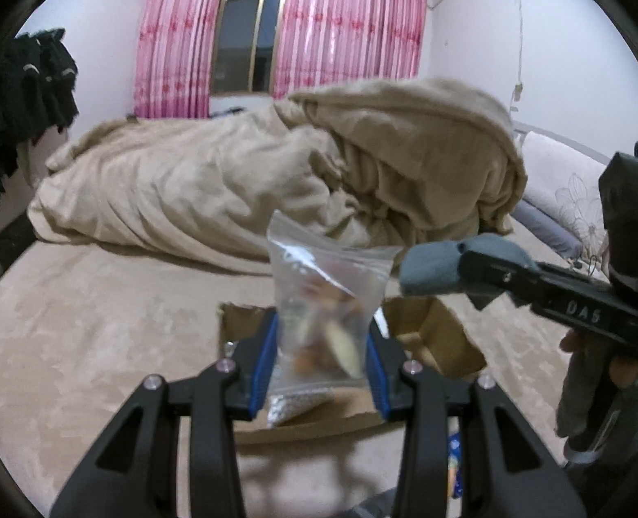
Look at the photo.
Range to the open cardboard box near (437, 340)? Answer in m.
Approx. 0.280m
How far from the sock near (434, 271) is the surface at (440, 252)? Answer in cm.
Approx. 1.7cm
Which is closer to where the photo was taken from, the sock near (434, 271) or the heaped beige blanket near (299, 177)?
The sock
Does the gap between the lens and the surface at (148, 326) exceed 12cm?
Yes
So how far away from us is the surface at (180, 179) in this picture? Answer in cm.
Approx. 34.7cm
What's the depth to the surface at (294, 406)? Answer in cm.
Approx. 18.4cm
